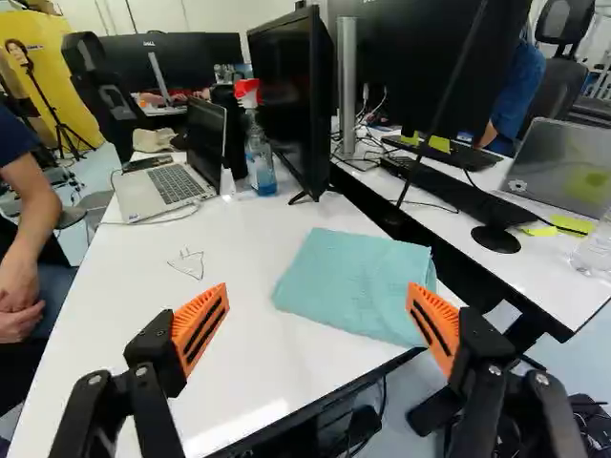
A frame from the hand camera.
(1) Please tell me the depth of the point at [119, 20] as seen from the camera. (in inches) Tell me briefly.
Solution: The range from the camera to the point at [119, 20] is 112.5 inches.
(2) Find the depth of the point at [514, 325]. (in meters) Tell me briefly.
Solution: From where the picture was taken, the point at [514, 325] is about 0.563 meters away.
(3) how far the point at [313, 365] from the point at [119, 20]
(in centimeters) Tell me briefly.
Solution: The 3D distance between the point at [313, 365] and the point at [119, 20] comes to 474.3 centimeters.
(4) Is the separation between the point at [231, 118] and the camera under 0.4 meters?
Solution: No
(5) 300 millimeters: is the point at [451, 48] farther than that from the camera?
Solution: Yes
